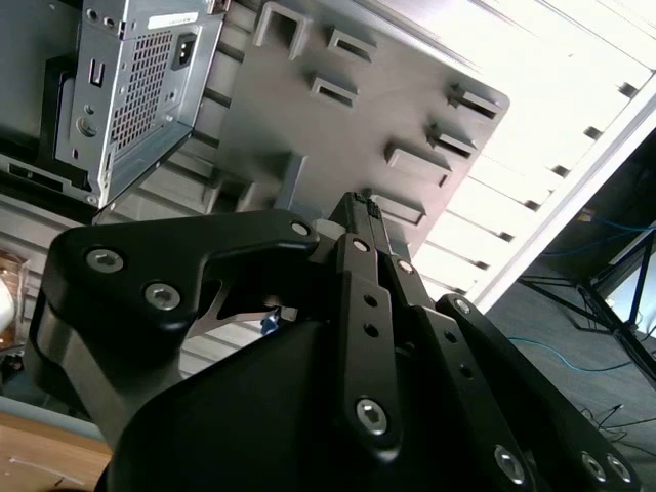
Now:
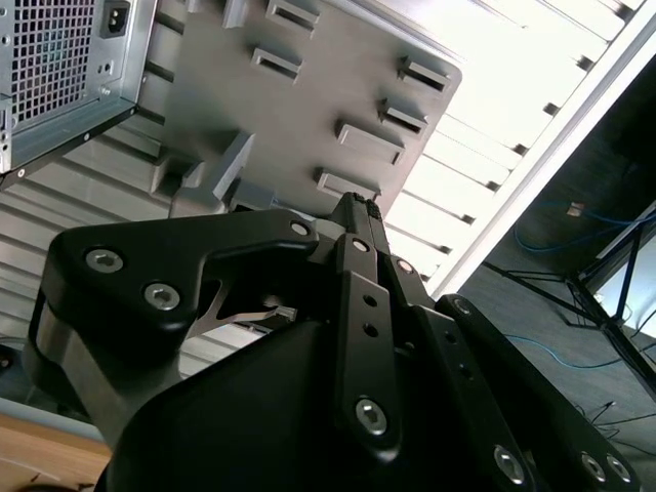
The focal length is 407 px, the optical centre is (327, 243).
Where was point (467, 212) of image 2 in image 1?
[506, 230]
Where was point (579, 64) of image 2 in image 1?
[622, 90]
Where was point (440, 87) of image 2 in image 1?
[491, 115]
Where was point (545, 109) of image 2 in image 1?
[586, 132]
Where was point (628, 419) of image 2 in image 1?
[636, 422]
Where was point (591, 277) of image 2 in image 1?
[603, 282]
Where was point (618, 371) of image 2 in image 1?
[627, 374]
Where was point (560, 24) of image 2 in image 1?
[607, 54]
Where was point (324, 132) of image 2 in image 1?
[375, 156]
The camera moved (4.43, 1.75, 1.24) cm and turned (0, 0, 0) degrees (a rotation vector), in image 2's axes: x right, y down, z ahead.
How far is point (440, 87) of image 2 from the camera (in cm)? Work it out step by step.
In image 1: (491, 115)
Lens distortion: small
Without the rotation = (491, 115) rotated by (0, 0, 0) degrees = (491, 115)
Parallax in x = 491 - 440 = 51 px
Pixels from centre = 491 - 327 = 164 px
Depth = (focal length * move right - pixels from centre * move ahead) / parallax = (407 * 4.43 - 164 * 1.24) / 51 = (1803.01 - 203.36) / 51 = 1599.65 / 51 = 31.4 cm
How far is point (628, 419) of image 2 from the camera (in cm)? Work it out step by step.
In image 1: (636, 422)
Lens distortion: small
Without the rotation = (636, 422) rotated by (0, 0, 0) degrees = (636, 422)
Parallax in x = 636 - 628 = 8 px, too small to triangulate
Depth by eye ≈ 181.7 cm
